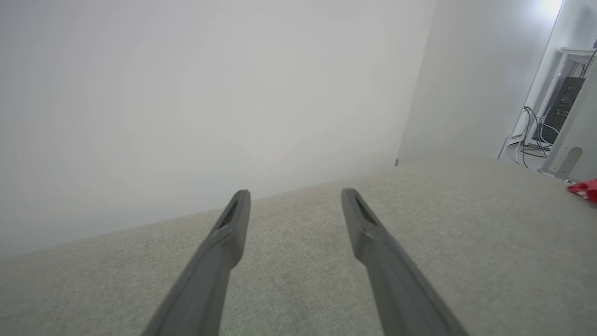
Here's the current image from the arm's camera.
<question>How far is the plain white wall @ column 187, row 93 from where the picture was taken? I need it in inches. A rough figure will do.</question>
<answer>Estimated at 13 inches.</answer>
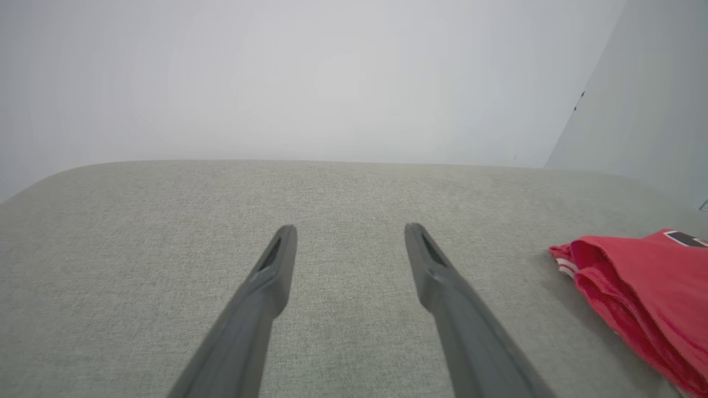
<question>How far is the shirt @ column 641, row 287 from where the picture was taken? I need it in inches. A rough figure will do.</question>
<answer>Estimated at 7 inches.</answer>
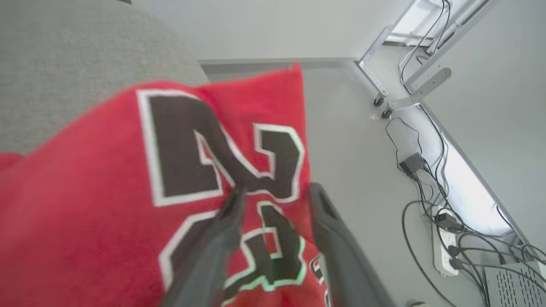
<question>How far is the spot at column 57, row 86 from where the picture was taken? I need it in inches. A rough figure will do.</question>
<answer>Estimated at 7 inches.</answer>
